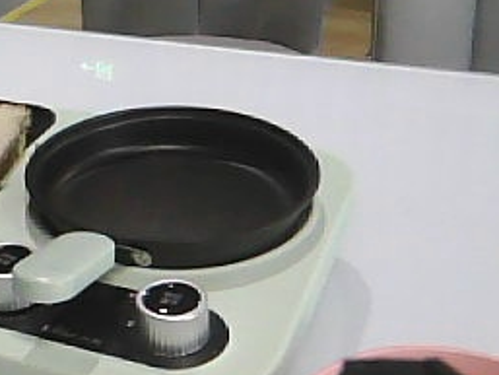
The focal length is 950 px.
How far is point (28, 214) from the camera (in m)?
0.53
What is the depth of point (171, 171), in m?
0.58
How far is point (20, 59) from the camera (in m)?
0.92
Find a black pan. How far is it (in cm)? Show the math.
Position in the image: (195, 187)
Endpoints: (28, 187), (315, 187)
Size in the image = 315 - 28 = 287 px
Physical size ≈ 15.6 cm
Distance = focal length · physical size / size in the image = 950 · 15.6 / 287 = 51.6 cm
